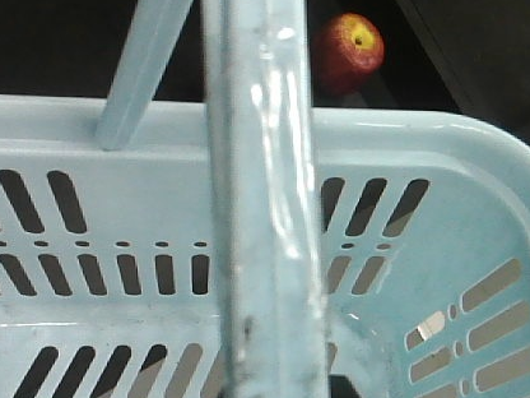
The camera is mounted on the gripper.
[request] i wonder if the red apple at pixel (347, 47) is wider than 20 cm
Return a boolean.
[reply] false
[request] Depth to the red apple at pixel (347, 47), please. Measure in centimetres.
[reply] 65.6 cm
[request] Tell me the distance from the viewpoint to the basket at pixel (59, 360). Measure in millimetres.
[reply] 310 mm
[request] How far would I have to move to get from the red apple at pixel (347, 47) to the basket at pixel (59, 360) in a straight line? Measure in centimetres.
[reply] 47.4 cm
